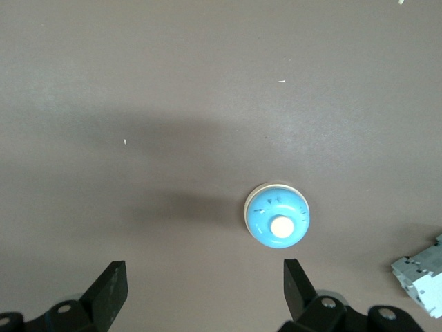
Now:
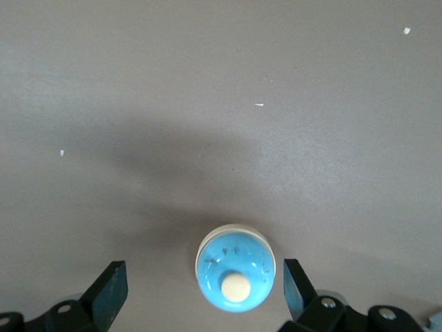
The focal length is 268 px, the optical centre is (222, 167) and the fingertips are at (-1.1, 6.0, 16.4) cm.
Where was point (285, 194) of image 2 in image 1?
[310, 152]
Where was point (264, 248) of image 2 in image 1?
[299, 196]
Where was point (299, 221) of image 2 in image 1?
[323, 173]
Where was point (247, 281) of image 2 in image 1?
[291, 221]
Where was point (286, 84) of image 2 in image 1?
[302, 61]
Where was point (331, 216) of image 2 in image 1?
[350, 165]
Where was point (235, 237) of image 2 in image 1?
[275, 190]
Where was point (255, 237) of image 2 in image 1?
[290, 189]
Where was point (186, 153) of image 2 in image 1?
[225, 129]
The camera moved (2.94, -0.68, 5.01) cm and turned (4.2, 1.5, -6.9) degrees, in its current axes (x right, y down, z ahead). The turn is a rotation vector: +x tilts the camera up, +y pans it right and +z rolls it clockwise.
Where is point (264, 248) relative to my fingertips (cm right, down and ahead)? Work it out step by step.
Same point in image 1: (299, 196)
Lens distortion: small
Without the rotation = (299, 196) rotated by (-4.2, -1.5, 6.9) degrees = (287, 224)
Disparity in y = 224 − 248 = -24 px
Pixels from centre = 224 − 167 = 57 px
Depth = (focal length × move down − pixels from centre × move ahead) ÷ disparity = (268 × (-0.68) − 57 × 5.01) ÷ (-24) = (-182.24 − 285.57) ÷ (-24) = -467.81 ÷ (-24) = 19.5 cm
Right of the camera = (x − centre x) × depth ÷ focal length = (264 − 222) × 19.5 ÷ 268 = 3.1 cm
Down from the camera = (y − centre y) × depth ÷ focal length = (248 − 167) × 19.5 ÷ 268 = 5.9 cm
Offset = (right, down, depth) − fingertips = (3.1, 5.9, 19.5) − (-1.1, 6.0, 16.4) = (4.2, -0.1, 3.1) cm
Between the fingers? no
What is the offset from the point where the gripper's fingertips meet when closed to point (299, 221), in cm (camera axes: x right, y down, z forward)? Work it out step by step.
Same point in image 1: (323, 173)
Lens distortion: small
Without the rotation = (323, 173) rotated by (-4.2, -1.5, 6.9) degrees = (313, 204)
Disparity in y = 204 − 221 = -17 px
Pixels from centre = 204 − 167 = 37 px
Depth = (focal length × move down − pixels from centre × move ahead) ÷ disparity = (268 × (-0.68) − 37 × 5.01) ÷ (-17) = (-182.24 − 185.37) ÷ (-17) = -367.61 ÷ (-17) = 21.6 cm
Right of the camera = (x − centre x) × depth ÷ focal length = (299 − 222) × 21.6 ÷ 268 = 6.2 cm
Down from the camera = (y − centre y) × depth ÷ focal length = (221 − 167) × 21.6 ÷ 268 = 4.4 cm
Offset = (right, down, depth) − fingertips = (6.2, 4.4, 21.6) − (-1.1, 6.0, 16.4) = (7.3, -1.6, 5.2) cm
Between the fingers? no
